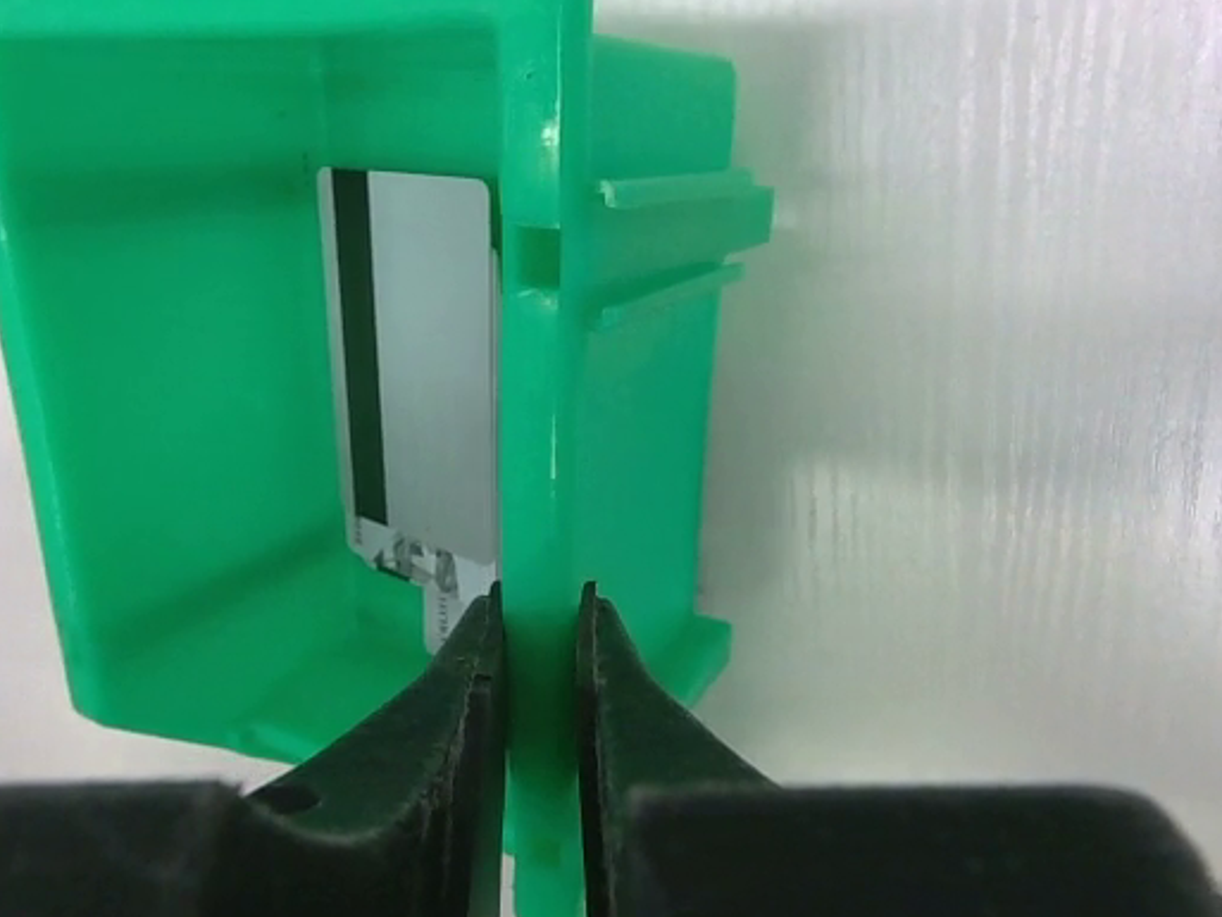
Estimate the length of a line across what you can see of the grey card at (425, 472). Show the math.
Actual size ≈ 10.8 cm
Edges: (404, 174), (437, 634)
Size in pixels = sqrt((437 - 404)^2 + (634 - 174)^2) = 461 px
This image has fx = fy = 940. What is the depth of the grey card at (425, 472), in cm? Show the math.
Depth = focal length * actual size / size in pixels = 940 * 10.8 / 461 = 22.0 cm
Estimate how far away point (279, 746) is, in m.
0.207
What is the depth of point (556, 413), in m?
0.119
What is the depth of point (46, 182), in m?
0.162
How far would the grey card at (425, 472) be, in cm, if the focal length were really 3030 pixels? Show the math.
Depth = focal length * actual size / size in pixels = 3030 * 10.8 / 461 = 71.0 cm
